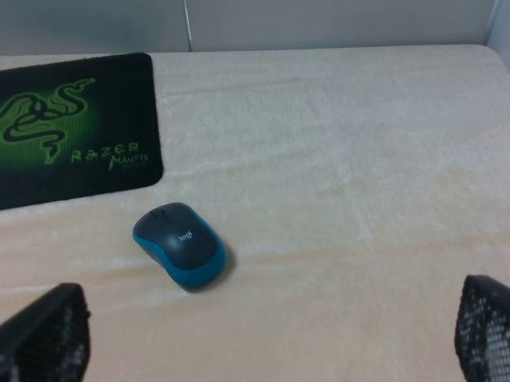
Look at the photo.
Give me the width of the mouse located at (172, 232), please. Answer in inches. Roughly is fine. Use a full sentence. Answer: The mouse located at (172, 232) has a width of 2 inches.
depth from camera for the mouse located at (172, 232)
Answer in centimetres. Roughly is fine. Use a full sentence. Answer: From where the picture was taken, the mouse located at (172, 232) is about 40 centimetres away.
